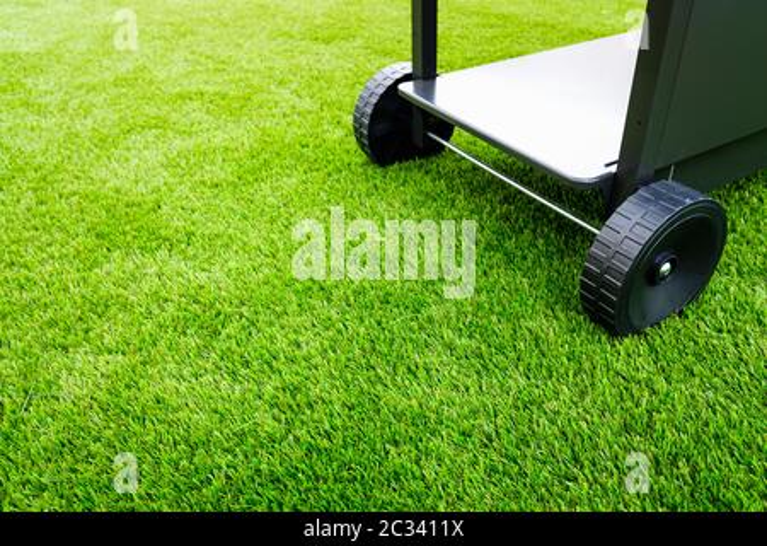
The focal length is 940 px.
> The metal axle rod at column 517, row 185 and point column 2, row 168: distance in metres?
0.87 meters
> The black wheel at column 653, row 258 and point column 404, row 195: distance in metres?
0.46 meters
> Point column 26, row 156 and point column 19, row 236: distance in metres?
0.29 meters
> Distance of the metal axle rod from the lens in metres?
1.32 meters
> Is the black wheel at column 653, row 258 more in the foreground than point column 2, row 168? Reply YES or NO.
YES
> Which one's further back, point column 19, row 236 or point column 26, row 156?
point column 26, row 156
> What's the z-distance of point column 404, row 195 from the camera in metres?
1.47 meters
